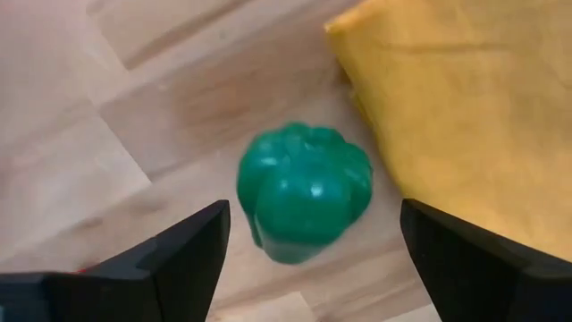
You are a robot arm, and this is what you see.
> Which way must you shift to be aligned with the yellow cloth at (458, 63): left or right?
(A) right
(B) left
A
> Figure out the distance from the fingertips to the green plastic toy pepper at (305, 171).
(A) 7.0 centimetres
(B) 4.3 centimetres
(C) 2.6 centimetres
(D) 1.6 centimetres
C
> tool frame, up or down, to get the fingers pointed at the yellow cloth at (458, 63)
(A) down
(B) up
B
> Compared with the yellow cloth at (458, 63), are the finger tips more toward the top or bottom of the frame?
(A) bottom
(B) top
A
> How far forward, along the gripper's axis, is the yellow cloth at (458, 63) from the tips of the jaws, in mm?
11 millimetres
